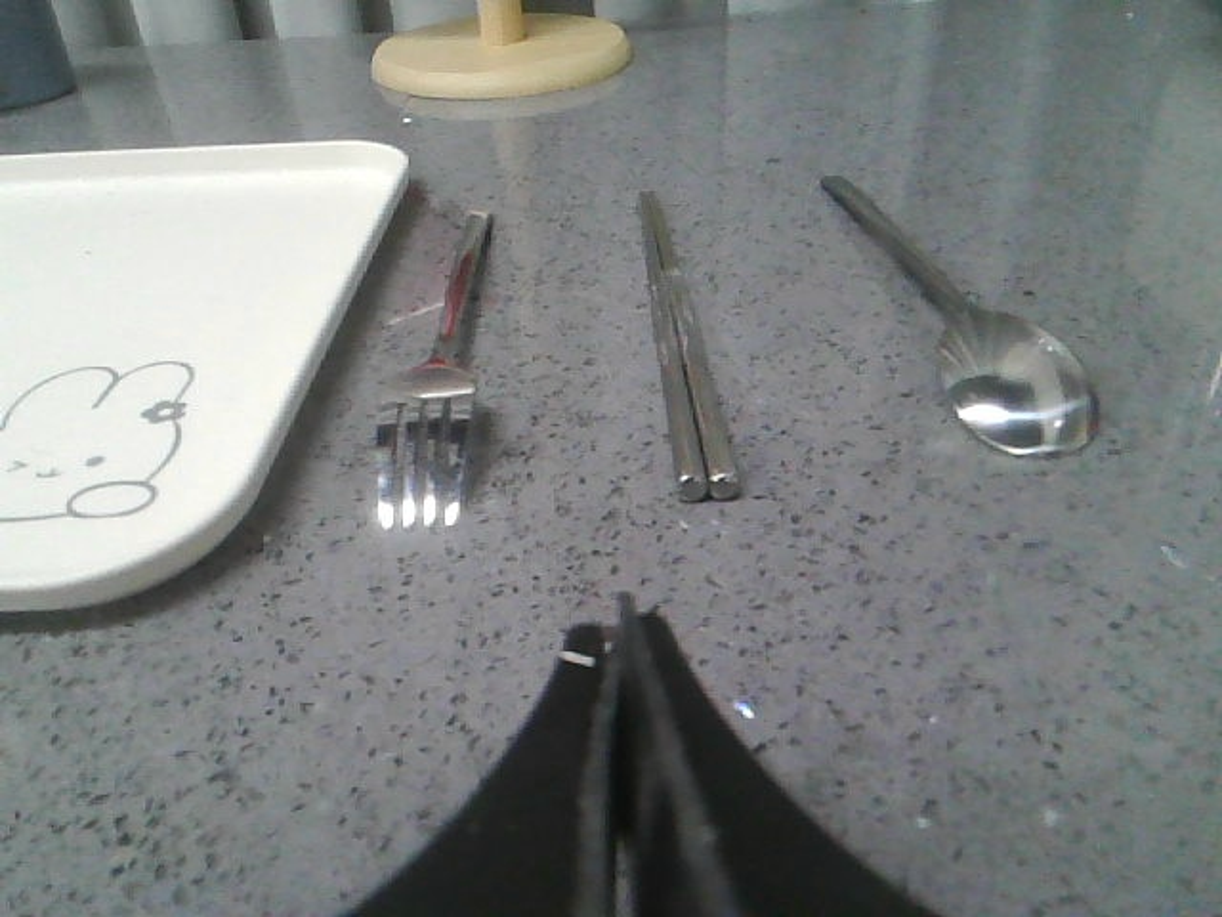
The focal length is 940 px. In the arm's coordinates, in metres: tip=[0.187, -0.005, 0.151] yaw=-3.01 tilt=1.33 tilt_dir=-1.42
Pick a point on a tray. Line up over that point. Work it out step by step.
Tray: pixel (136, 323)
Spot straight below the gripper: (655, 895)
Gap right in the picture ≈ -0.155 m
Gap up in the picture ≈ 0.191 m
Picture right, in the arm's axes = (cos(yaw), sin(yaw)) = (cos(-3.01), sin(-3.01)) = (-0.991, -0.131)
Picture up, in the arm's axes = (-sin(yaw), cos(yaw)) = (0.131, -0.991)
Move = gap right · picture right + gap up · picture up = -0.155 · (-0.991, -0.131) + 0.191 · (0.131, -0.991) = (0.179, -0.169) m
Target = tip + move = (0.187, -0.005) + (0.179, -0.169) = (0.366, -0.174) m
Length of the move = √(0.179² + (-0.169)²) = 0.246 m
Lined up before the move (within 0.02 m)? 0.246 ≥ 0.02, so no
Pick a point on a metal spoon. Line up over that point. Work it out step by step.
Metal spoon: pixel (993, 362)
Spot straight below the gripper: (655, 895)
Gap right in the picture ≈ 0.097 m
Gap up in the picture ≈ 0.140 m
Picture right, in the arm's axes = (cos(yaw), sin(yaw)) = (cos(-3.01), sin(-3.01)) = (-0.991, -0.131)
Picture up, in the arm's axes = (-sin(yaw), cos(yaw)) = (0.131, -0.991)
Move = gap right · picture right + gap up · picture up = 0.097 · (-0.991, -0.131) + 0.140 · (0.131, -0.991) = (-0.078, -0.151) m
Target = tip + move = (0.187, -0.005) + (-0.078, -0.151) = (0.109, -0.156) m
Length of the move = √((-0.078)² + (-0.151)²) = 0.170 m
Lined up before the move (within 0.02 m)? 0.170 ≥ 0.02, so no
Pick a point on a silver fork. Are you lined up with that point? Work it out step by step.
Silver fork: pixel (436, 381)
Spot straight below the gripper: (655, 895)
Gap right in the picture ≈ -0.049 m
Gap up in the picture ≈ 0.128 m
Picture right, in the arm's axes = (cos(yaw), sin(yaw)) = (cos(-3.01), sin(-3.01)) = (-0.991, -0.131)
Picture up, in the arm's axes = (-sin(yaw), cos(yaw)) = (0.131, -0.991)
Move = gap right · picture right + gap up · picture up = -0.049 · (-0.991, -0.131) + 0.128 · (0.131, -0.991) = (0.065, -0.120) m
Target = tip + move = (0.187, -0.005) + (0.065, -0.120) = (0.252, -0.125) m
Length of the move = √(0.065² + (-0.120)²) = 0.136 m
Lined up (within 0.02 m)? 0.136 ≥ 0.02, so no
